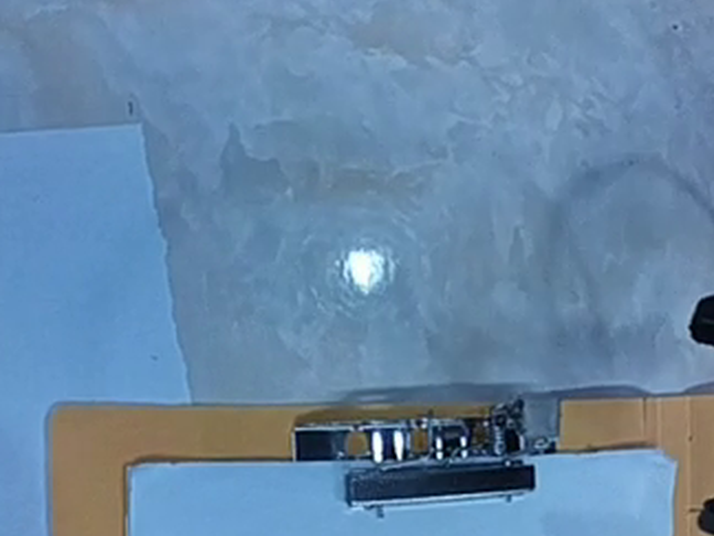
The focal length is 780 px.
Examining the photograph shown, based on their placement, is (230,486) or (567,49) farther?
(567,49)

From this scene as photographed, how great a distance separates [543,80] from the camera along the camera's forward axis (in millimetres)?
296

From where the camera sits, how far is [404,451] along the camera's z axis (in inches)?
8.99

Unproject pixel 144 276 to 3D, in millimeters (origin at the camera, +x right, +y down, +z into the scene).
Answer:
(-56, 2, 202)

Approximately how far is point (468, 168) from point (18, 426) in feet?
0.551

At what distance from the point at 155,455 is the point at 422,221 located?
0.373ft

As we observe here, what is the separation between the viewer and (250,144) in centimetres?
22.4

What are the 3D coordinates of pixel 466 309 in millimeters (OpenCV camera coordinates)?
(36, 14, 257)

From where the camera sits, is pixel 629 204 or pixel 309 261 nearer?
pixel 309 261

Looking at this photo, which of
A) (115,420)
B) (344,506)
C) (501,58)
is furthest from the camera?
(501,58)

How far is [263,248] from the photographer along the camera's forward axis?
0.727 feet

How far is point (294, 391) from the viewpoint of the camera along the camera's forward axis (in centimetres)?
22.0

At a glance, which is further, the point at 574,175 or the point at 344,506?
the point at 574,175

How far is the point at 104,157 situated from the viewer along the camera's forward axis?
201 mm

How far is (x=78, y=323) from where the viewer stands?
7.50 inches

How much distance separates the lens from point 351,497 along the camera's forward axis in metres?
0.217

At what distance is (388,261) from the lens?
24.4 centimetres

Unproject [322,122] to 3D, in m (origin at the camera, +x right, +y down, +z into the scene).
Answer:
(-0.011, -0.045, 0.239)

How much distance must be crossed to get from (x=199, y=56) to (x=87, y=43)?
0.034 metres

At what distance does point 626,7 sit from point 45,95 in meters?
0.264

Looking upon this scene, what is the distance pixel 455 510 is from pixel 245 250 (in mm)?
103

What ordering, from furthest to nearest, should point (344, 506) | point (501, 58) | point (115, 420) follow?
point (501, 58)
point (344, 506)
point (115, 420)
